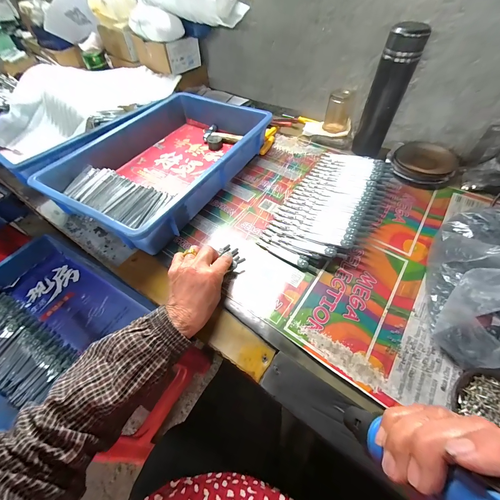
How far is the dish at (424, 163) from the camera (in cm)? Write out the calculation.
Opposite edges: (390, 157), (457, 170)
True size: about 15.1 cm
Apparent size = sqrt((457 - 390)^2 + (170 - 157)^2) = 68 px
Focal length: about 230 px
Distance = focal length * true size / apparent size = 230 * 15.1 / 68 = 51.1 cm
